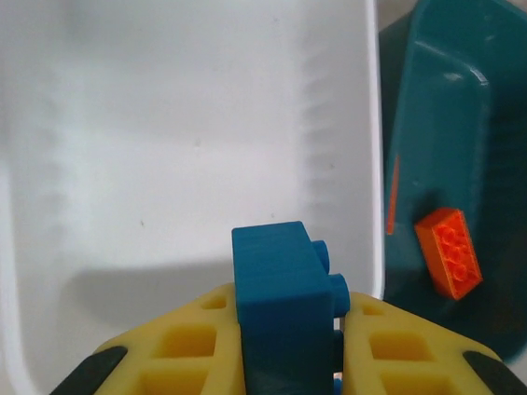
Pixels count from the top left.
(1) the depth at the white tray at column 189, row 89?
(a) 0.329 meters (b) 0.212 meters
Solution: b
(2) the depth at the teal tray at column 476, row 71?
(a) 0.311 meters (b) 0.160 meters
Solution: a
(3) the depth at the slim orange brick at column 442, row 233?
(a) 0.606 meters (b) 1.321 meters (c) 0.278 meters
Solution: c
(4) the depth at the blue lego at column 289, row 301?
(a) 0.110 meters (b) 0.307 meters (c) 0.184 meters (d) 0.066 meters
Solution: d
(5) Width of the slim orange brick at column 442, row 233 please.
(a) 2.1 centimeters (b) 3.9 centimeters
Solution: b
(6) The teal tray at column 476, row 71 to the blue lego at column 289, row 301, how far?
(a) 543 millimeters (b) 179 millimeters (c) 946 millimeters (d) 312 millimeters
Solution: d
